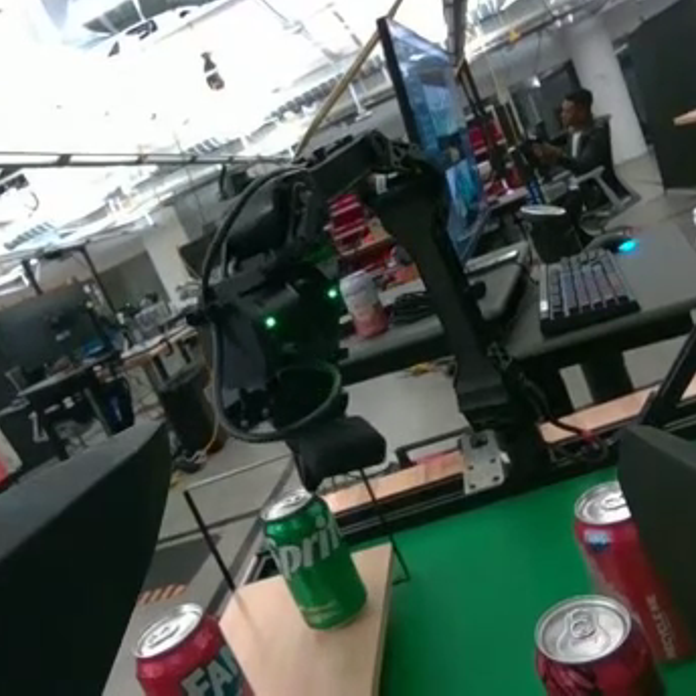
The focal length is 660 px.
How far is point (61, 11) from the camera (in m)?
3.732
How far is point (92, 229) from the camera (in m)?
5.067
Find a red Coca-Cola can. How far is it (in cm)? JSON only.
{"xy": [595, 662], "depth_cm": 34.8}
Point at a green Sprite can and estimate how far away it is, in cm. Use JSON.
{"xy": [302, 535], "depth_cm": 60.1}
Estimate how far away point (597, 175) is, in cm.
433.7
